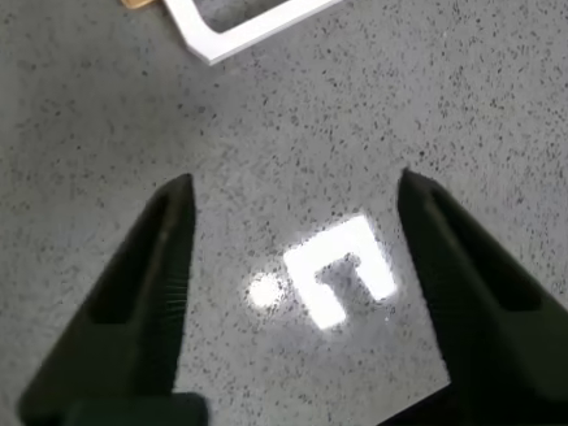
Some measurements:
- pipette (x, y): can't see any pipette
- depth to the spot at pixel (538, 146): 13 inches
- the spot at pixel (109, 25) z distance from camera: 10 inches
